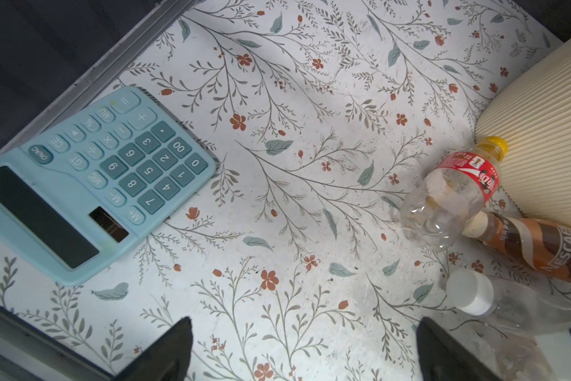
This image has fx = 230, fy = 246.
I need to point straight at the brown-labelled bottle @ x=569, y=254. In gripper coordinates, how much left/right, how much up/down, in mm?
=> right: 285; down: 66
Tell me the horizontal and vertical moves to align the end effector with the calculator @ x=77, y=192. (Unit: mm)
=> left: 184; up: 11
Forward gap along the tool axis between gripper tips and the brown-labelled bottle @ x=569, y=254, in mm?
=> 127
